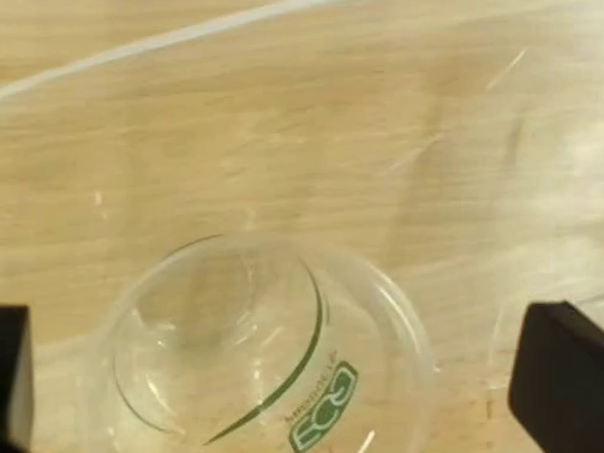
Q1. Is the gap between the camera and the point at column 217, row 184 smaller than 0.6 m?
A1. Yes.

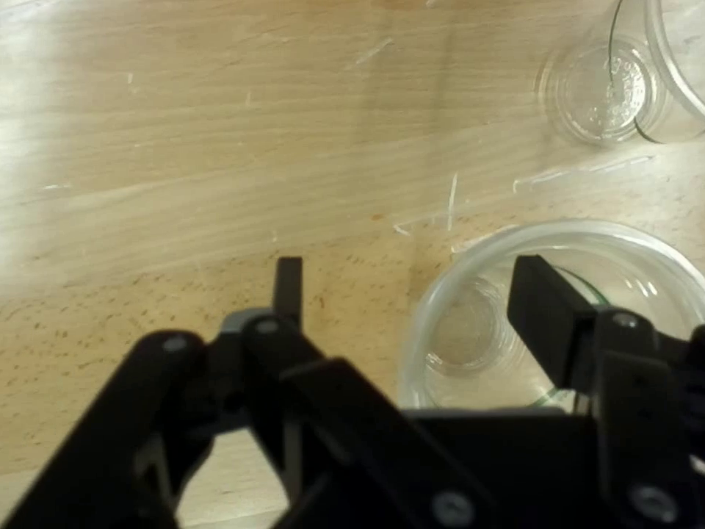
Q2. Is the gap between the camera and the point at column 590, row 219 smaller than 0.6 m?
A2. Yes.

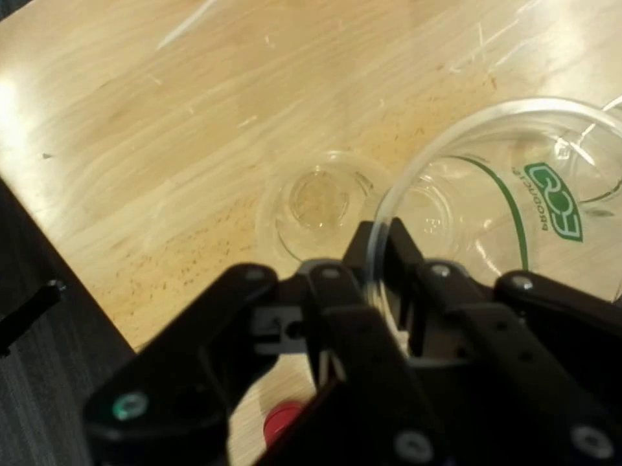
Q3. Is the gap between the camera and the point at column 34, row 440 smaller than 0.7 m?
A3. No.

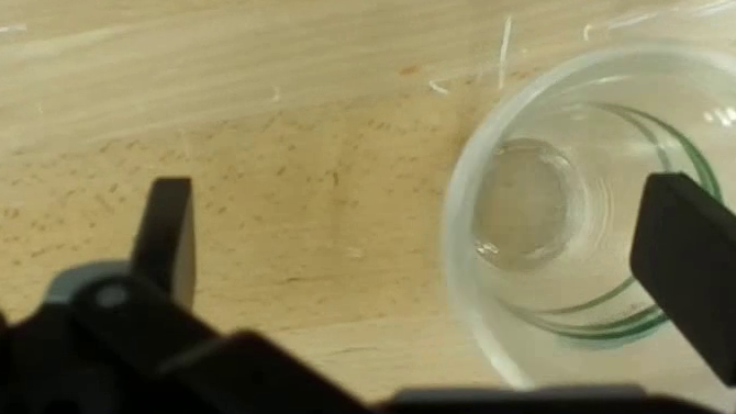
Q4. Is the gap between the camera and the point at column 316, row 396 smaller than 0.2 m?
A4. Yes.

